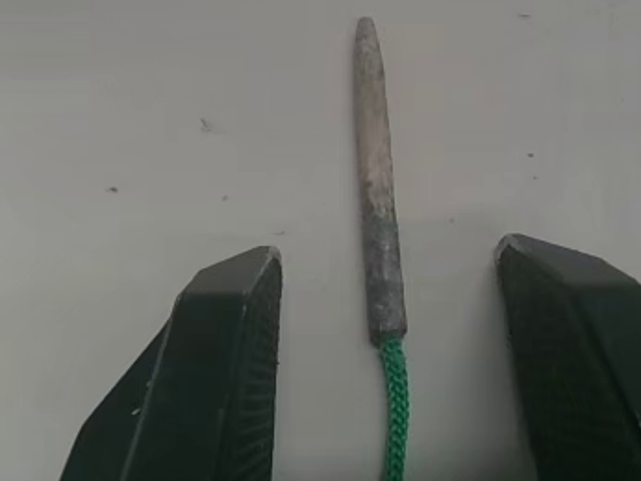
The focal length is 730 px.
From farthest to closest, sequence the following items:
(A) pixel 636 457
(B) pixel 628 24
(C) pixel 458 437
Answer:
(B) pixel 628 24 > (C) pixel 458 437 > (A) pixel 636 457

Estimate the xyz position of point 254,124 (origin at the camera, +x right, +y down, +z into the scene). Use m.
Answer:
(-0.010, -0.018, 0.110)

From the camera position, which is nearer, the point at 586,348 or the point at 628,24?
the point at 586,348

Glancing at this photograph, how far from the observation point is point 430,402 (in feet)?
0.302

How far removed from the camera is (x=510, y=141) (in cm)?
10.5

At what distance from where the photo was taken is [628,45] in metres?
0.110

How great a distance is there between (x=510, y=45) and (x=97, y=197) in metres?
0.067

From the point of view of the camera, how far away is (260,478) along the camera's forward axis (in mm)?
79

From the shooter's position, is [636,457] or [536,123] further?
[536,123]

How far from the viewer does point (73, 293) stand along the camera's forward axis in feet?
0.334

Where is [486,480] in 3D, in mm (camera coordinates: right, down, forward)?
(20, 29, 88)

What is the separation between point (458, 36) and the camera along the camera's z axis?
0.372 ft

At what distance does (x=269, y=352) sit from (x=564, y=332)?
35 mm

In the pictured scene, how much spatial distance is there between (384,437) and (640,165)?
0.052 metres

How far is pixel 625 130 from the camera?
0.342 feet

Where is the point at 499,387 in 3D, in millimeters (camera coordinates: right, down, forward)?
(23, 18, 93)

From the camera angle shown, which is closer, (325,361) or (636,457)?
(636,457)

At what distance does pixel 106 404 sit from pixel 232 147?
4.9 cm

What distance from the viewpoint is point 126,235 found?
105 mm

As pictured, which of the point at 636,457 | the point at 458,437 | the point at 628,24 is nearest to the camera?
the point at 636,457

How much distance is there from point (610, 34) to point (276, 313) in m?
0.067

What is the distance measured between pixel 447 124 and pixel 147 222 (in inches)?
1.81

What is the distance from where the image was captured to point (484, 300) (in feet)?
0.318
